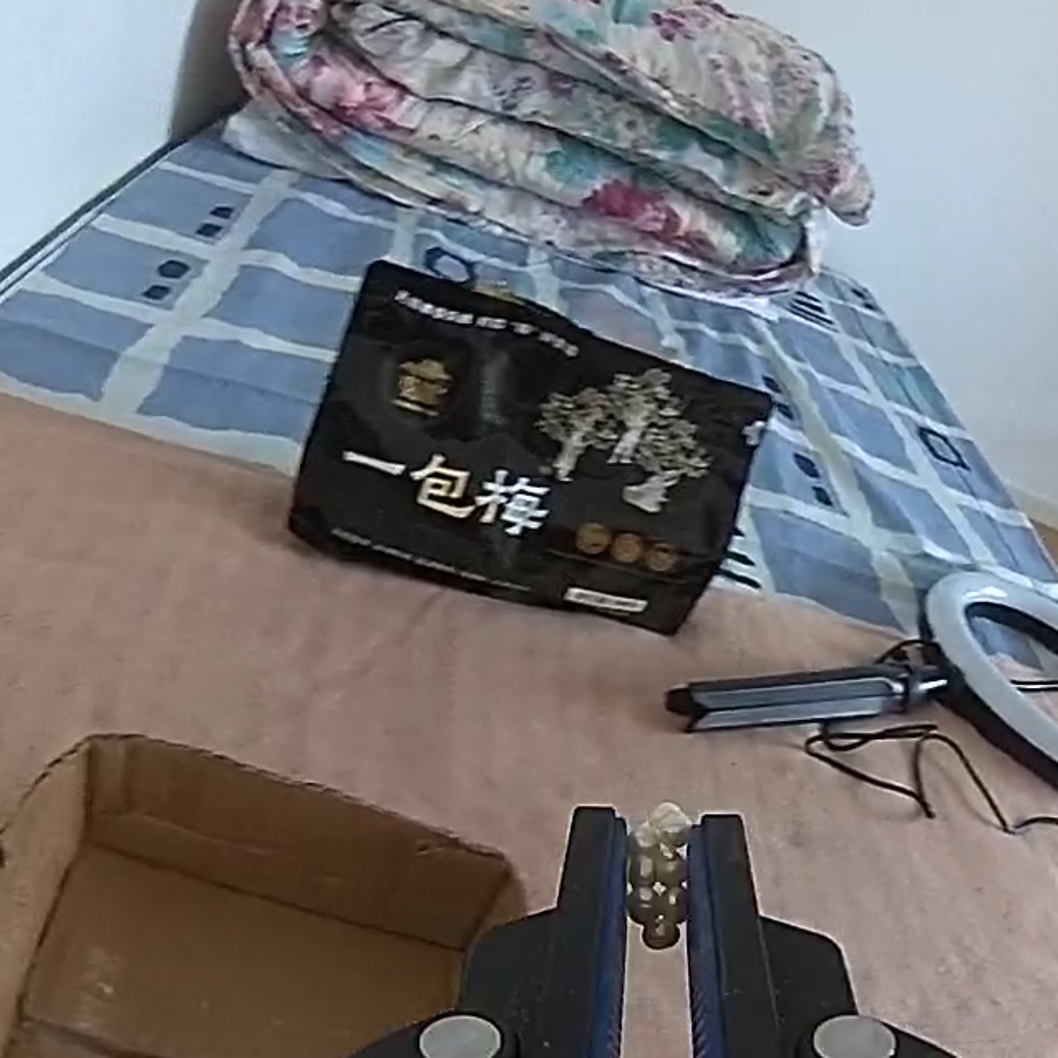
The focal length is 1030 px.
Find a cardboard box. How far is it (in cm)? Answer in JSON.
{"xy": [189, 924], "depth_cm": 32.7}
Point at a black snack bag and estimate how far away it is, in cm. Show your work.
Pixel: (483, 445)
Opposite edges: (324, 397), (736, 513)
Size in pixels = √((736 − 324)² + (513 − 397)²) = 428 px
Real size ≈ 23.2 cm
Depth = focal length × real size ÷ size in pixels = 1030 × 23.2 ÷ 428 = 55.8 cm
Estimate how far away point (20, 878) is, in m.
0.274
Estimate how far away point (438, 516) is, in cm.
52.3
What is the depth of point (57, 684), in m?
0.382
